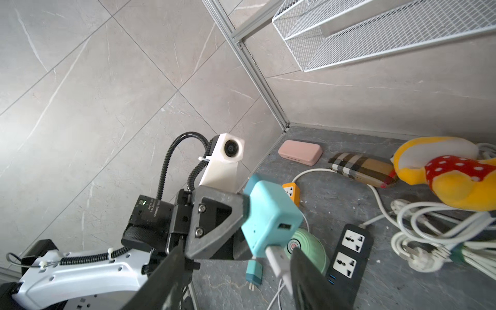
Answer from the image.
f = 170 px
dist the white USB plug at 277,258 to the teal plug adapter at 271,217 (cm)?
Just about 2.5 cm.

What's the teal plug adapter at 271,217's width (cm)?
4.2 cm

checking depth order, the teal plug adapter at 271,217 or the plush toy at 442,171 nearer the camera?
The teal plug adapter is the nearer one.

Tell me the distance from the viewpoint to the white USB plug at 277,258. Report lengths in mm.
The camera is 110 mm from the white USB plug at 277,258.

